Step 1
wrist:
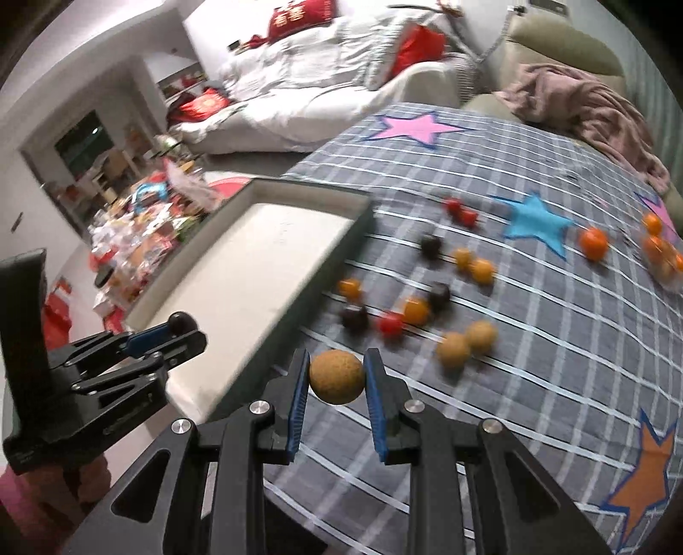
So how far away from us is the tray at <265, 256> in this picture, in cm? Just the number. 29.7
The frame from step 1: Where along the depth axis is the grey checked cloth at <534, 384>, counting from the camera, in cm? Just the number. 15.1
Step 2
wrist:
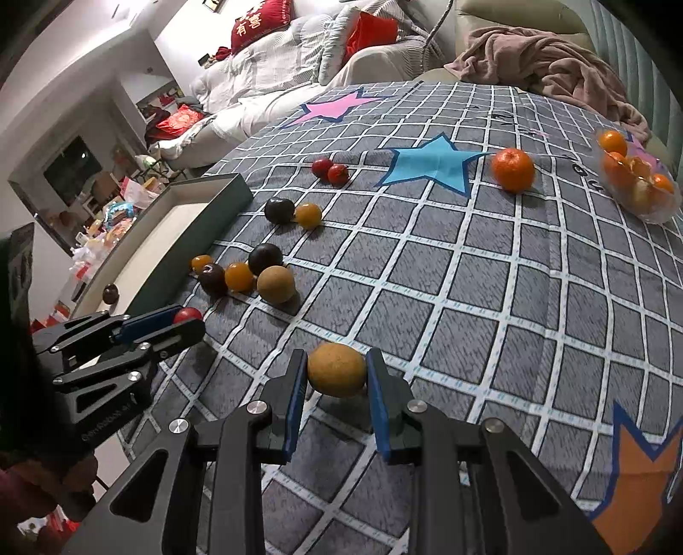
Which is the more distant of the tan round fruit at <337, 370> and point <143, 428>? point <143, 428>
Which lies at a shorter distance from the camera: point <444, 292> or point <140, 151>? point <444, 292>
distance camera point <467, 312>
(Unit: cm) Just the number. 13.2
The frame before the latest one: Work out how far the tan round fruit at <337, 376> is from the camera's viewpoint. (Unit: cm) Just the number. 10.2
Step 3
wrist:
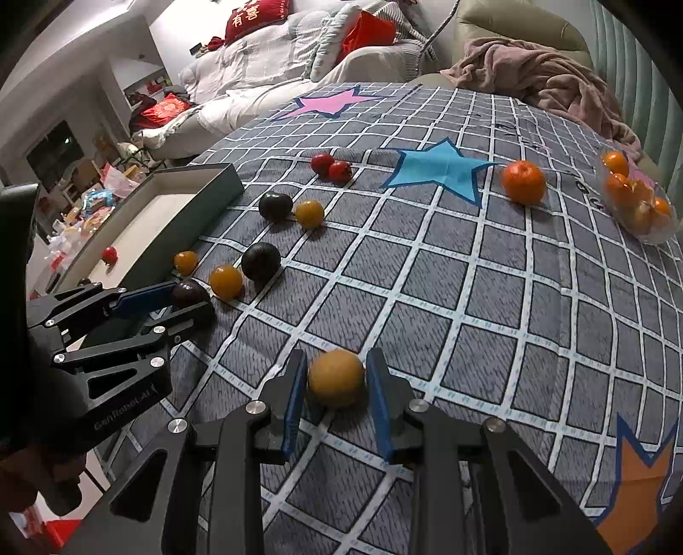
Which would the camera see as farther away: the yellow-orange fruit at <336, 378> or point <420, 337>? point <420, 337>
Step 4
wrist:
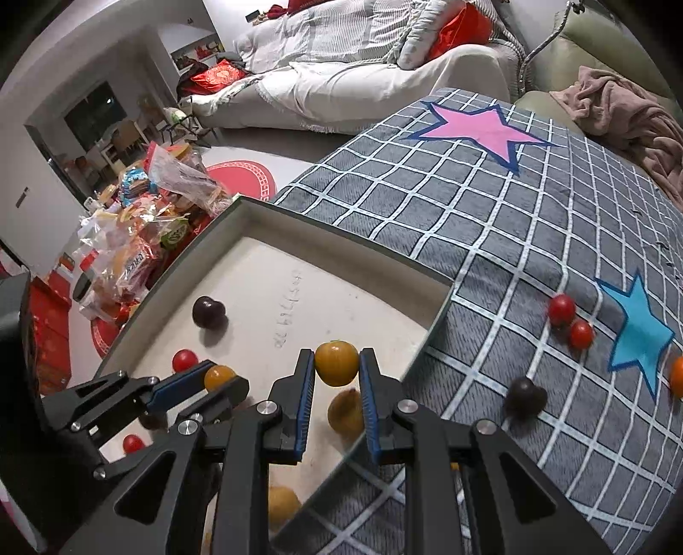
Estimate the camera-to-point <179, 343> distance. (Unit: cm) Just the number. 19.4
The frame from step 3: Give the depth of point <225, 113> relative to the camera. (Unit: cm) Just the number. 117.0
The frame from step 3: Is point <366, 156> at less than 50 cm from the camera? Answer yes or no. Yes
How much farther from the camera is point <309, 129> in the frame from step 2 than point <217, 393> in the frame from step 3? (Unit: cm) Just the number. 24.1
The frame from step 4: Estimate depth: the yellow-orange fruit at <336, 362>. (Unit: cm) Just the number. 10.9
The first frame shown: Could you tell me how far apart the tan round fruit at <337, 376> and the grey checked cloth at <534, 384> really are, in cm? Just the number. 16.6
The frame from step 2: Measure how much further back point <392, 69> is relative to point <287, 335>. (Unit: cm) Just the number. 49.1
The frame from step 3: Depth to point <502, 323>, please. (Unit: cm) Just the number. 12.2
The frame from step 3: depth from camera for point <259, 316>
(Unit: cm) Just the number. 15.6
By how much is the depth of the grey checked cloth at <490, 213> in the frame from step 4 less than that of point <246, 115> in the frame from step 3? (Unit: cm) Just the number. 88.9
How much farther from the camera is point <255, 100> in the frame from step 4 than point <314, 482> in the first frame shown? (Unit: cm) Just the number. 108.3
